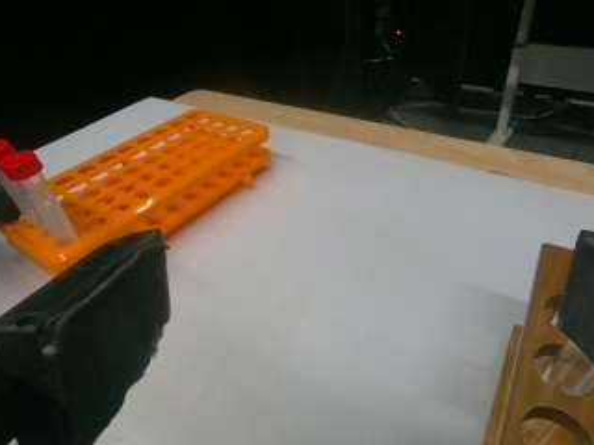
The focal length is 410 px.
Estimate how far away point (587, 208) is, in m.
0.360
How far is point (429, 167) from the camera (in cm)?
43.2
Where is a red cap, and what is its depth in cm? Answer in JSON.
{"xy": [21, 165], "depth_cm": 25.1}
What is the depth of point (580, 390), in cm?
14.6
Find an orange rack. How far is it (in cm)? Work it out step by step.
Location: (142, 188)
Edge pixels: (20, 251), (266, 128)
Size in pixels = √((266 − 20)² + (251 − 128)²) = 275 px
Physical size ≈ 24.2 cm
Depth = focal length × physical size ÷ size in pixels = 410 × 24.2 ÷ 275 = 36.1 cm
